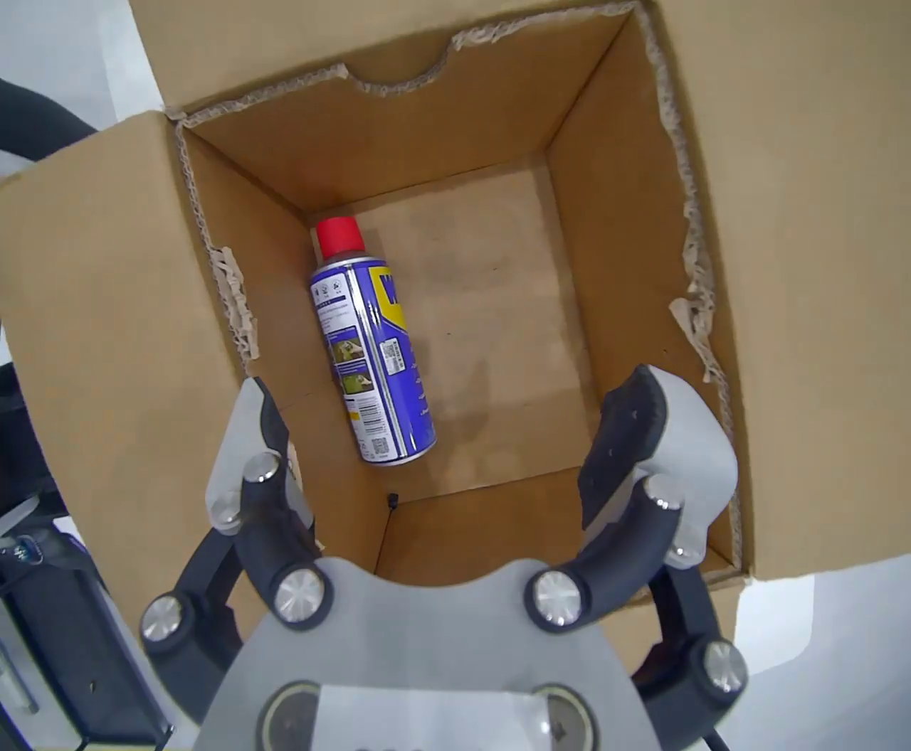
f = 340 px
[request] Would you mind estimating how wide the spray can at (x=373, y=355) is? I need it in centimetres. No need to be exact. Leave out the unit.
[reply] 6
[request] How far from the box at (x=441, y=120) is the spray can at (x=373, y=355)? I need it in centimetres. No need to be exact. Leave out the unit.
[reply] 16
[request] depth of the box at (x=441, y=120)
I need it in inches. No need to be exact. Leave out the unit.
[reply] 8
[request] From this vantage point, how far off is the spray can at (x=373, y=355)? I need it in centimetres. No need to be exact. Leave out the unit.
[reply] 25
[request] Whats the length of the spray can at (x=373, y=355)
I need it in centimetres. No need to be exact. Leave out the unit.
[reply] 19
